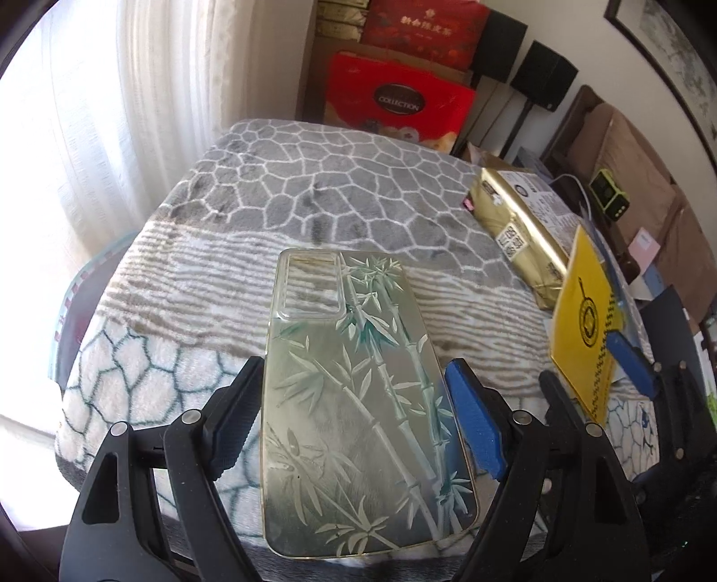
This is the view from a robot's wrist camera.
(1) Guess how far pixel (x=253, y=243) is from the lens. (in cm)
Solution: roughly 17.8 cm
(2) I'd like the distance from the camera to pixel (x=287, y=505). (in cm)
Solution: roughly 6.3 cm
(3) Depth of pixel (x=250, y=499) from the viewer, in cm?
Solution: roughly 9.1 cm
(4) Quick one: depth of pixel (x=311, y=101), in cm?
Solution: roughly 58.0 cm
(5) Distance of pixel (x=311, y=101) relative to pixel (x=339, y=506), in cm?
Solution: roughly 75.3 cm
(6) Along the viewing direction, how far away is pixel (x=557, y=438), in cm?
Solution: roughly 6.2 cm
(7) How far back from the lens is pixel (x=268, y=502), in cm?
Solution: roughly 6.3 cm
